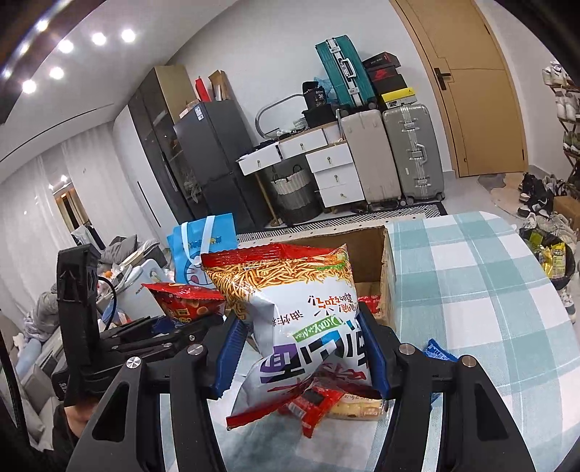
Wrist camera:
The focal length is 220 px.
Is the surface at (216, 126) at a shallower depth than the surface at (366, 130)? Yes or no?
No.

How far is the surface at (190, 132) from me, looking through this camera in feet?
Approximately 6.8 feet.

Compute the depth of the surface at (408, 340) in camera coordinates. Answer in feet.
Approximately 0.9 feet.

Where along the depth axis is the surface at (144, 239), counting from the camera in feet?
Approximately 10.6 feet.

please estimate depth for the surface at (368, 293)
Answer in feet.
Approximately 1.2 feet.

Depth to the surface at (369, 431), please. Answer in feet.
Approximately 0.6 feet.

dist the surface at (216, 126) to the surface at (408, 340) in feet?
Approximately 8.2 feet.

